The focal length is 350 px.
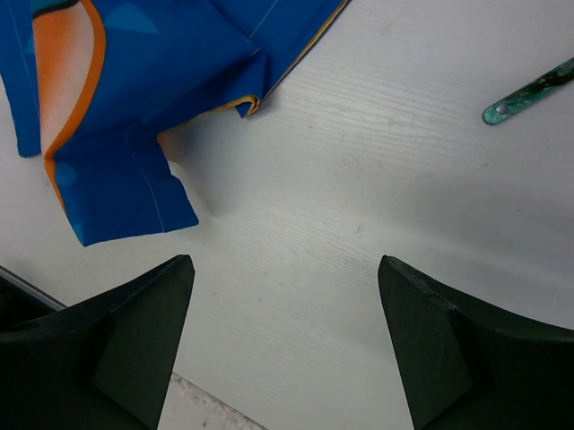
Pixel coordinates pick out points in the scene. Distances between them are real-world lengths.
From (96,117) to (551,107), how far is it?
292mm

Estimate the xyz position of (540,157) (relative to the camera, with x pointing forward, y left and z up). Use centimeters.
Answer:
(22.6, -16.6, 3.6)

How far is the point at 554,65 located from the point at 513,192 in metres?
0.081

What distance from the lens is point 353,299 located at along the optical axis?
285mm

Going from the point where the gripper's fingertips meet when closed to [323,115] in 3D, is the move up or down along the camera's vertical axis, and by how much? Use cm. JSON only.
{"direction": "up", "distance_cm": 9.7}

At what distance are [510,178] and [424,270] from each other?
86 millimetres

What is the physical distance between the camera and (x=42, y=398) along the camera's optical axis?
6.2cm

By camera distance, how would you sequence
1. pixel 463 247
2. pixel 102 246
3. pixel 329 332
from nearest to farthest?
pixel 463 247 → pixel 329 332 → pixel 102 246

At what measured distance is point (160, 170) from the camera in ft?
0.973

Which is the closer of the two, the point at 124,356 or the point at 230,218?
the point at 124,356

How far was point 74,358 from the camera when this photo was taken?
0.070 metres

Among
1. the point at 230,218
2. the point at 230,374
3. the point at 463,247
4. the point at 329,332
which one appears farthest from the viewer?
the point at 230,374

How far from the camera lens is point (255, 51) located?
0.276 meters

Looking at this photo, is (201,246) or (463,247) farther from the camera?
(201,246)

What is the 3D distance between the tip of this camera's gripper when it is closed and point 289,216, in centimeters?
14.9

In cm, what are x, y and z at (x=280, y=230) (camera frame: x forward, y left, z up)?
(30.2, 0.3, -1.5)

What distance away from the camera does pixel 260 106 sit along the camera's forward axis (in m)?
0.291

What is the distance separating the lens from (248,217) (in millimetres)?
311

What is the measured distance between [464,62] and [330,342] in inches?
9.23

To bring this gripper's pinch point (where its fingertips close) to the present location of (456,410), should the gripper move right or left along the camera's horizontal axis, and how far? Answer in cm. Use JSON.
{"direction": "right", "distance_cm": 4.0}

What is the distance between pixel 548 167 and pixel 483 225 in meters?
0.052

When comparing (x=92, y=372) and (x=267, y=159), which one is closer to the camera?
(x=92, y=372)

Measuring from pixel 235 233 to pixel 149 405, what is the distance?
0.217m

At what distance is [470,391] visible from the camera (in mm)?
74

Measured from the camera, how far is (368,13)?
25.3 cm

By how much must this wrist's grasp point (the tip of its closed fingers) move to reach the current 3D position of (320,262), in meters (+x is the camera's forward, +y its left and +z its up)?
(0.142, -0.030, -0.020)

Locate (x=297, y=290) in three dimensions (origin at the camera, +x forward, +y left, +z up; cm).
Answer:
(30.3, -1.2, -6.6)
